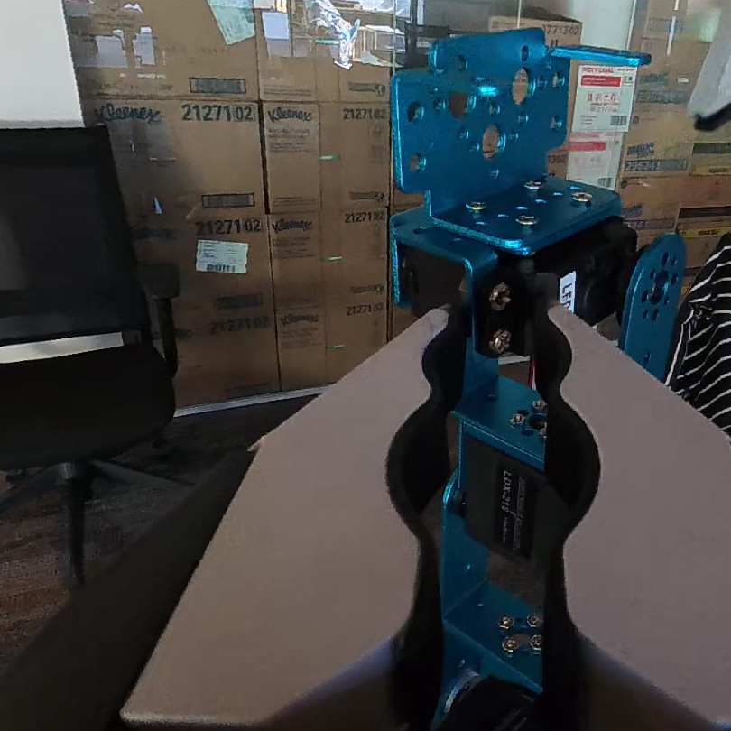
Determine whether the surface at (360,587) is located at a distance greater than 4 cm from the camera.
Yes
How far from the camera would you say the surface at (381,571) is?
Close to 7.9 cm.
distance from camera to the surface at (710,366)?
Looks like 144.8 cm.
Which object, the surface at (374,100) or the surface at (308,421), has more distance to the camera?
My answer is the surface at (374,100).
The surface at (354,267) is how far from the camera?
Depth: 262.8 cm.
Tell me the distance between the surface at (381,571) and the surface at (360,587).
Best guess: 0.3 cm.
